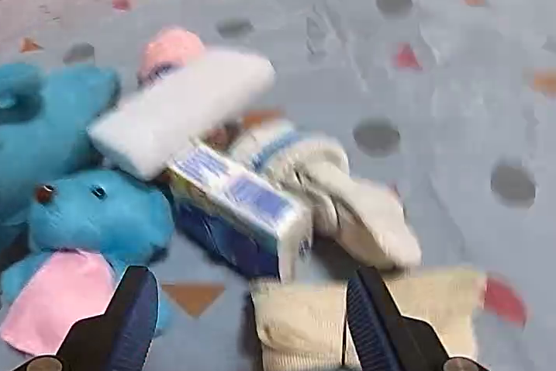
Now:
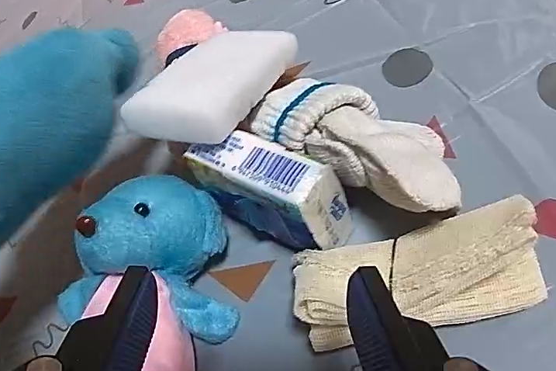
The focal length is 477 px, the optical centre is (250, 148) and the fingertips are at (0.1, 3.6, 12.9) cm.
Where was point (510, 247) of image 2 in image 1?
[460, 308]
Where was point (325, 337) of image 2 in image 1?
[274, 363]
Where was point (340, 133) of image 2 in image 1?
[321, 181]
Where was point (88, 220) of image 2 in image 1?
[49, 189]
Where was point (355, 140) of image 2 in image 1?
[335, 191]
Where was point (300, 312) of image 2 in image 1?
[262, 334]
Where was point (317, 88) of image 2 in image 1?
[300, 136]
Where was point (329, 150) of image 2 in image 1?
[308, 195]
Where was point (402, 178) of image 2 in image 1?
[376, 232]
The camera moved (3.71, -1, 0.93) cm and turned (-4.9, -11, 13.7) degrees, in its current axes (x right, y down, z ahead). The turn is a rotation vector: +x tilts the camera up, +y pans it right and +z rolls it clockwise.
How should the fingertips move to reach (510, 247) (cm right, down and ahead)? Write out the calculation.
Same point in image 1: (460, 308)
Lens distortion: noticeable, but triangulation still works here
Corrected for the turn = (460, 308) rotated by (4.9, 11, -13.7) degrees = (606, 210)
Parallax in x = 606 - 510 = 96 px
Pixels from centre = 606 - 250 = 356 px
Depth = (focal length × move right - pixels from centre × move ahead) / parallax = (477 × 3.71 - 356 × 0.93) / 96 = (1769.67 - 331.08) / 96 = 1438.59 / 96 = 15.0 cm
Right of the camera ≈ 9.3 cm
Down from the camera ≈ 3.5 cm
From the fingertips = (right, down, depth) - fingertips = (9.3, 3.5, 15.0) - (0.1, 3.6, 12.9) = (9.2, -0.1, 2.1) cm
Between the fingers? no
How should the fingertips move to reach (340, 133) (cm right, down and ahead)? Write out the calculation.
Same point in image 1: (321, 181)
Lens distortion: small
Corrected for the turn = (321, 181) rotated by (4.9, 11, -13.7) degrees = (419, 111)
Parallax in x = 419 - 340 = 79 px
Pixels from centre = 419 - 250 = 169 px
Depth = (focal length × move right - pixels from centre × move ahead) / parallax = (477 × 3.71 - 169 × 0.93) / 79 = (1769.67 - 157.17) / 79 = 1612.5 / 79 = 20.4 cm
Right of the camera = (x - centre x) × depth / focal length = (340 - 250) × 20.4 / 477 = 3.8 cm
Down from the camera = (y - centre y) × depth / focal length = (133 - 148) × 20.4 / 477 = -0.6 cm
From the fingertips = (right, down, depth) - fingertips = (3.8, -0.6, 20.4) - (0.1, 3.6, 12.9) = (3.7, -4.2, 7.5) cm
Between the fingers? no
